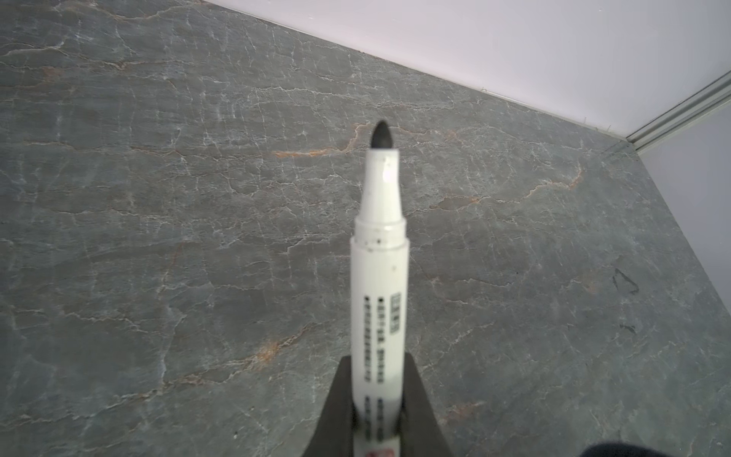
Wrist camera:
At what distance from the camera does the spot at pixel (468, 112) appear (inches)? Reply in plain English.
The distance between the lens and the spot at pixel (468, 112) is 15.4 inches.
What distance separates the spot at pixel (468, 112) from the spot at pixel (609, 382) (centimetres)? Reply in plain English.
A string stretched from the spot at pixel (468, 112) to the spot at pixel (609, 382) would measure 35.4 centimetres.
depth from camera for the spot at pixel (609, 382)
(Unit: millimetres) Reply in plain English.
The camera is separated from the spot at pixel (609, 382) by 274 millimetres.
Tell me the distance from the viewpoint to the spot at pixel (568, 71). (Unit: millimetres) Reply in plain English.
Seen from the camera, the spot at pixel (568, 71) lies at a depth of 435 millimetres.
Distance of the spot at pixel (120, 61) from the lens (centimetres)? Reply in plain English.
From the lens, the spot at pixel (120, 61) is about 24.0 centimetres away.
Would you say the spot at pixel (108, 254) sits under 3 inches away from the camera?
no
